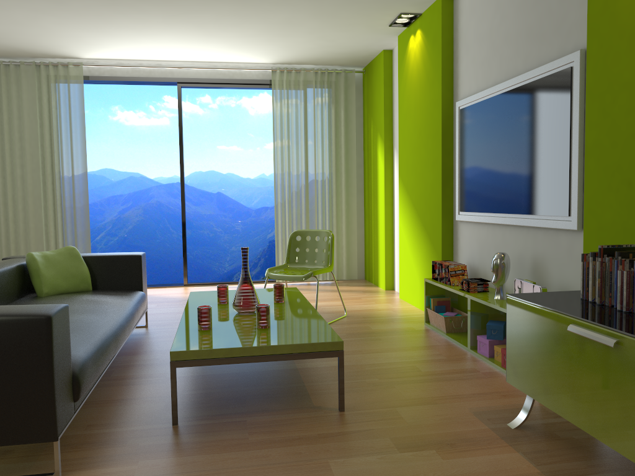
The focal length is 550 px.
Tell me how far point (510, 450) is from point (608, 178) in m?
1.32

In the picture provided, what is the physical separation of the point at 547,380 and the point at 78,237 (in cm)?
548

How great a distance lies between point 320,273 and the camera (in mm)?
4550

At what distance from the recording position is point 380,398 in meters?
2.83

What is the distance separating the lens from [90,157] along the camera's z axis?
38.8 ft

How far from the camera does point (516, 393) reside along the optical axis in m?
2.87

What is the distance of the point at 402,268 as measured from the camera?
554 cm

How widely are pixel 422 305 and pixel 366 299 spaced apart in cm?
75

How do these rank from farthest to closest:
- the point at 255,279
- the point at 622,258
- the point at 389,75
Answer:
the point at 255,279, the point at 389,75, the point at 622,258

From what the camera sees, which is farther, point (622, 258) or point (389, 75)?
point (389, 75)

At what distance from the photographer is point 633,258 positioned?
2.15 meters

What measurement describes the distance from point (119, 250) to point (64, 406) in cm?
1062

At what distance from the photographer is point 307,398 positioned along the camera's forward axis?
2.84 metres

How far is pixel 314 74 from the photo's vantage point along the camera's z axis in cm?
658

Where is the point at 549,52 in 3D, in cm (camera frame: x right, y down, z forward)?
(133, -106, 316)

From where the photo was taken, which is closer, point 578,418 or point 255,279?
point 578,418

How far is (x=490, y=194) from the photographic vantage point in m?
3.83

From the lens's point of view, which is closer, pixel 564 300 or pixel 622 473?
pixel 622 473

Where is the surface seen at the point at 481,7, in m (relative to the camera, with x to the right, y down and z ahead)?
(1.18, -1.65, 3.95)

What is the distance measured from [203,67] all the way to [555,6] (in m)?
4.28

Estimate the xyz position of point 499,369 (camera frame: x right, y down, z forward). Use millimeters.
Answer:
(1076, 776, 3252)

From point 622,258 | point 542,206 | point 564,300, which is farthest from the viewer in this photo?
point 542,206

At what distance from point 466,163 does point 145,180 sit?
9.56 m
